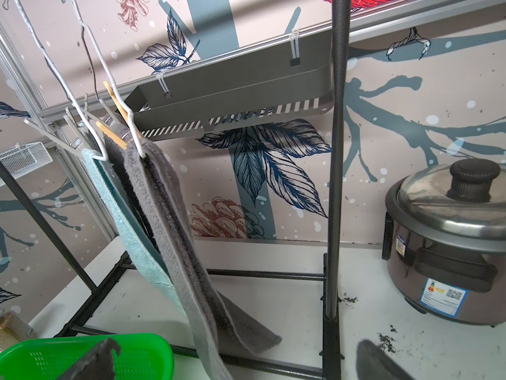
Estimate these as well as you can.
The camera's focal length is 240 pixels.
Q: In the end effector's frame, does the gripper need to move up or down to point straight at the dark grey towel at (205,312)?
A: down
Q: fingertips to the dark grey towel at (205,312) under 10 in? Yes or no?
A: yes
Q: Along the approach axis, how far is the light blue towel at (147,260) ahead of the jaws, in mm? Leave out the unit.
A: 208
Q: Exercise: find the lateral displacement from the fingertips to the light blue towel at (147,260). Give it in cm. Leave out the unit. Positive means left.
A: 12.0
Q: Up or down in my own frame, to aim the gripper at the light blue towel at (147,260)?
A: down
